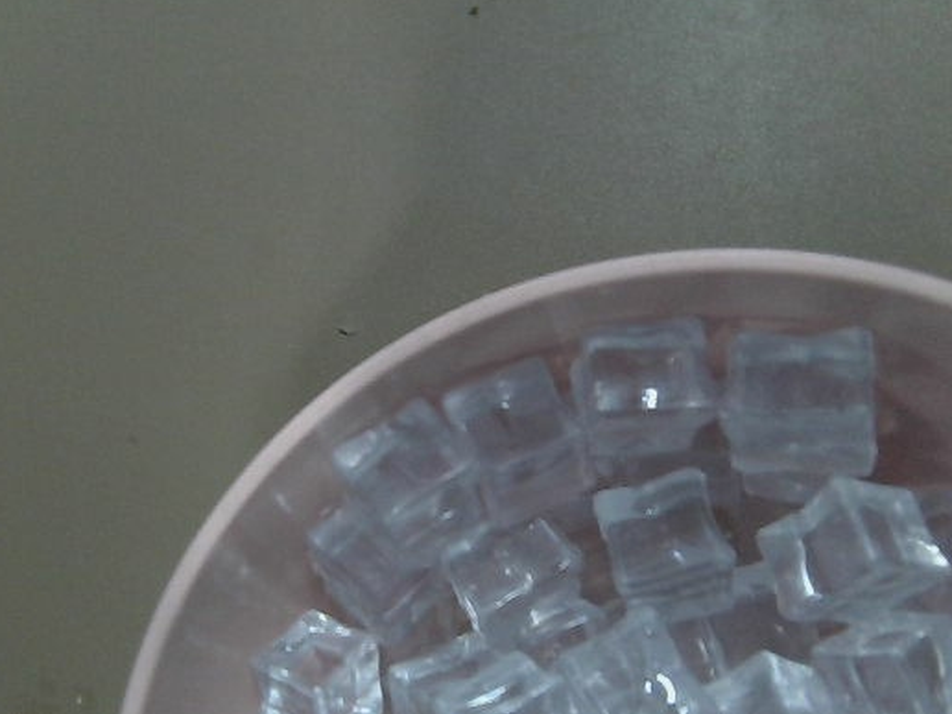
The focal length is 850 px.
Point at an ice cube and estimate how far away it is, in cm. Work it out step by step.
Pixel: (672, 561)
Endpoints: (651, 481), (687, 615)
Apparent size = sqrt((687 - 651)**2 + (615 - 481)**2) = 139 px
Physical size ~ 2.7 cm
Depth = focal length * physical size / apparent size = 850 * 2.7 / 139 = 16.5 cm
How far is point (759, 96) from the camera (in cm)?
22.8
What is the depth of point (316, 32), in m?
0.245
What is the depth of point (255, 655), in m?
0.177
